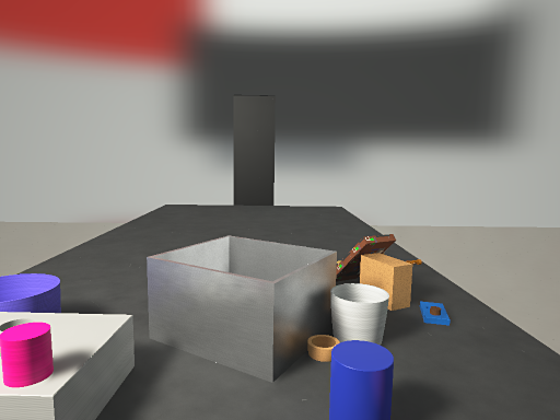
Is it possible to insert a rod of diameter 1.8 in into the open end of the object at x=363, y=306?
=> yes
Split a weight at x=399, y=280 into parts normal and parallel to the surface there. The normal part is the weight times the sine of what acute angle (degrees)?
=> 0°
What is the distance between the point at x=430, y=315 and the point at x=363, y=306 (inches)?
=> 6.5 in
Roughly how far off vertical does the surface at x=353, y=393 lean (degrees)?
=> 0°
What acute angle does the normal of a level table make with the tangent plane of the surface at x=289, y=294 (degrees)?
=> 0°
